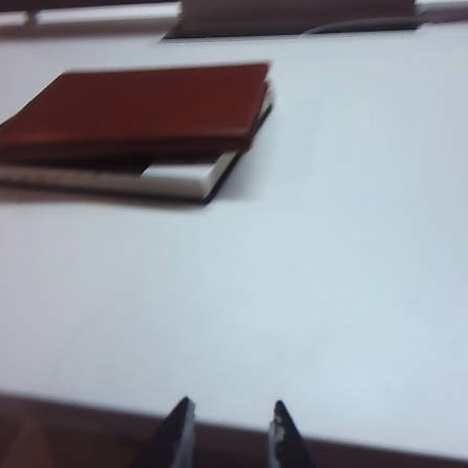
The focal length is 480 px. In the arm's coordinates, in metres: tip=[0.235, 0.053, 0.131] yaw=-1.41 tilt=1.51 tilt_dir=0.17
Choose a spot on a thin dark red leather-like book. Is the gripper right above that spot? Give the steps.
Thin dark red leather-like book: at (173, 112)
Going straight down, the gripper lands: below the image
Offset right in the image ≈ -0.090 m
Offset up in the image ≈ 0.312 m
Image right, in the arm's axes = (cos(yaw), sin(yaw)) = (cos(-1.41), sin(-1.41)) = (0.160, -0.987)
Image up, in the arm's axes = (-sin(yaw), cos(yaw)) = (0.987, 0.160)
Move = offset right * image right + offset up * image up = -0.090 * (0.160, -0.987) + 0.312 * (0.987, 0.160) = (0.294, 0.139) m
Target = tip + move = (0.235, 0.053) + (0.294, 0.139) = (0.529, 0.192) m
Distance to move = sqrt(0.294^2 + 0.139^2) = 0.325 m
Lined up (within 0.02 m)? 0.325 >= 0.02, so no
